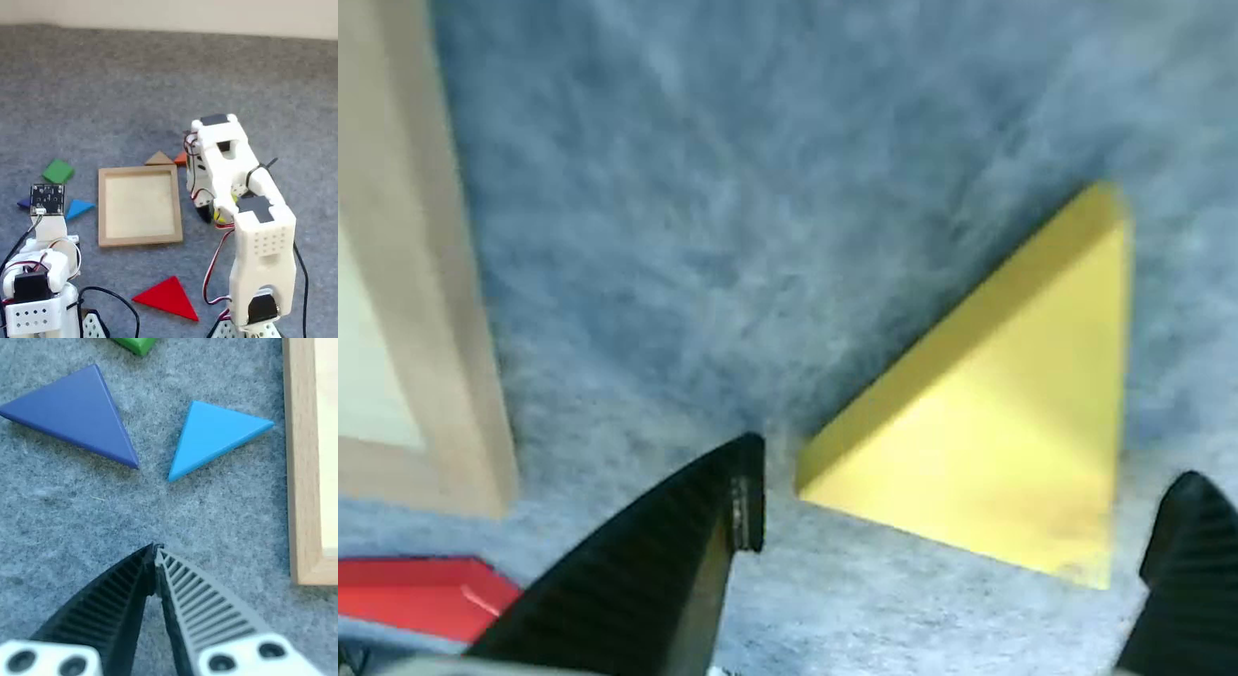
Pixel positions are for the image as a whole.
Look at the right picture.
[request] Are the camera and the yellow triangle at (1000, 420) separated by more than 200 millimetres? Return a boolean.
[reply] False
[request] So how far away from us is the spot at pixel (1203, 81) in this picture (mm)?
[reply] 65
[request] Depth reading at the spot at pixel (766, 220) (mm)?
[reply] 83
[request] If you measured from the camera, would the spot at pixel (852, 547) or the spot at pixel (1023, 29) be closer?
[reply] spot at pixel (1023, 29)
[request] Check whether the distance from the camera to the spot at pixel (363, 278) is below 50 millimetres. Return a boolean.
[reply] False
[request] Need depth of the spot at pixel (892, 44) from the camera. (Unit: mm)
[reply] 65
